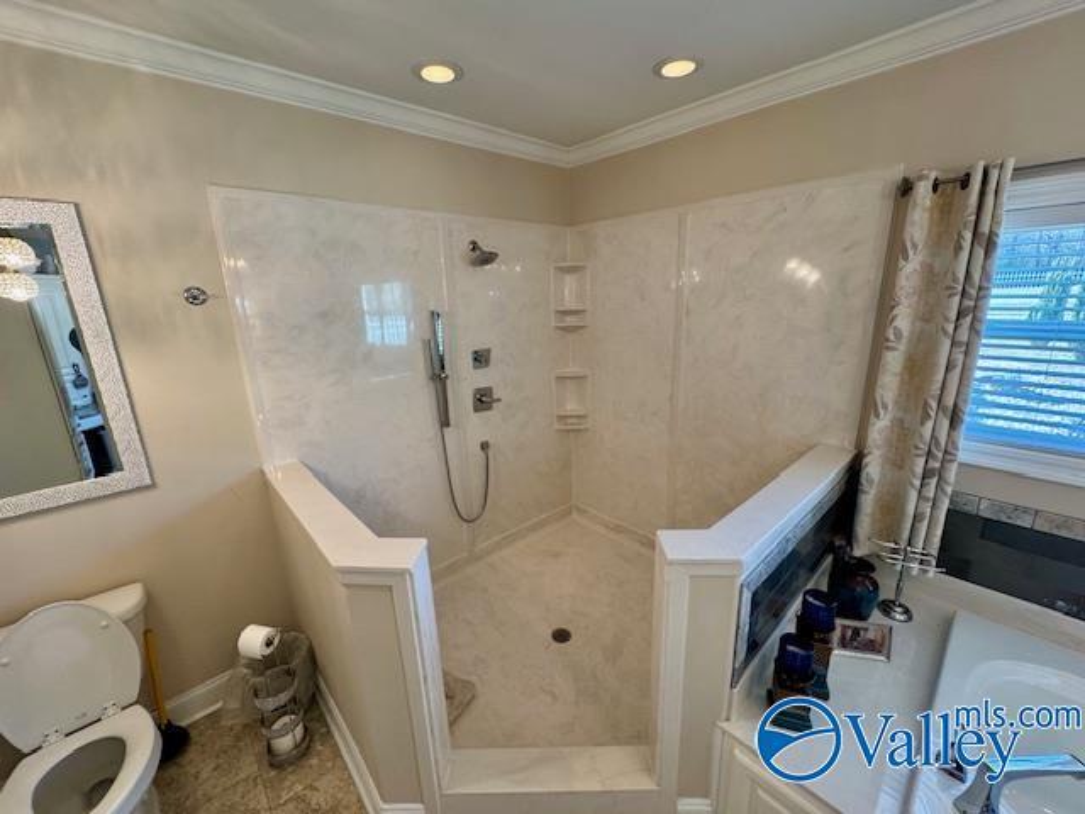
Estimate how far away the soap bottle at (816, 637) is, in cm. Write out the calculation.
Endpoints: (821, 589), (811, 694)
Real span ≈ 35.8 cm
Span in the image = √((821 − 811)² + (694 − 589)²) = 105 px
Focal length ≈ 420 px
Depth = focal length × real span ÷ span in the image = 420 × 35.8 ÷ 105 = 143.2 cm
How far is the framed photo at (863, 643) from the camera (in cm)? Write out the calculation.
Endpoints: (833, 635), (892, 643)
Real span ≈ 22.3 cm
Span in the image = √((892 − 833)² + (643 − 635)²) = 60 px
Depth = focal length × real span ÷ span in the image = 420 × 22.3 ÷ 60 = 156.1 cm
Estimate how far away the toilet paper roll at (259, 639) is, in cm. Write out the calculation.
Endpoints: (237, 640), (279, 640)
Real span ≈ 15.5 cm
Span in the image = 279 − 237 = 42 px
Depth = focal length × real span ÷ span in the image = 420 × 15.5 ÷ 42 = 155.0 cm
